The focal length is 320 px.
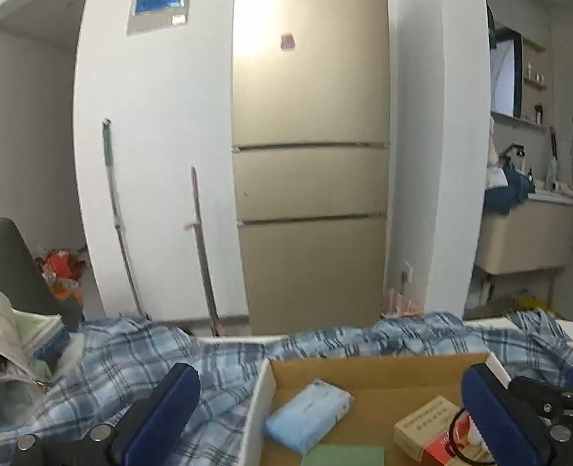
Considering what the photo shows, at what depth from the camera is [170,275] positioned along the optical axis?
161.0 centimetres

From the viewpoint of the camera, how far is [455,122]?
1067 millimetres

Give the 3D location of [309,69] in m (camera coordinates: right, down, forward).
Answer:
(0.056, -0.530, 0.919)

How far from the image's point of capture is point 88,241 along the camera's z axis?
1.51 meters

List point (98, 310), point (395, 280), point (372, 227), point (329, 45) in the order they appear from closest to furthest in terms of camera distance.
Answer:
point (329, 45) → point (372, 227) → point (395, 280) → point (98, 310)

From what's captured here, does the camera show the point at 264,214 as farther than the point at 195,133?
No

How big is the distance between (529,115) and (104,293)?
281.1 cm

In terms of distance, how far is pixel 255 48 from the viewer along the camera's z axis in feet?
2.91

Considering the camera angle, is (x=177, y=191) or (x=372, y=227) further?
(x=177, y=191)

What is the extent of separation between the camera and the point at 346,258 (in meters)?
1.10

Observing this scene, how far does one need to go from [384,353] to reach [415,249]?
1183mm

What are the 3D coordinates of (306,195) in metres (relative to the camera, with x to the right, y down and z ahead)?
(0.064, -0.124, 1.039)

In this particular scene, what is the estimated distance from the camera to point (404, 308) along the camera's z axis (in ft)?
4.48

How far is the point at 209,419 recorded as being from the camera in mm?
255

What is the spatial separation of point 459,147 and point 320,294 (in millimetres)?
812

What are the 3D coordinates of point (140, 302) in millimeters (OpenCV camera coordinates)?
(-847, 365, 1638)

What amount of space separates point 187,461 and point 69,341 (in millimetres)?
306

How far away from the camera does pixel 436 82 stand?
3.543 feet

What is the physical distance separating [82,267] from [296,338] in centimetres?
303.7

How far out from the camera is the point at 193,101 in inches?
54.25

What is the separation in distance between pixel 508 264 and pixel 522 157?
2.183 feet

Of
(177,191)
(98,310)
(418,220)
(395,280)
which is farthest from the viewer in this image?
(98,310)

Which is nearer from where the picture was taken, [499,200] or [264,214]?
[264,214]
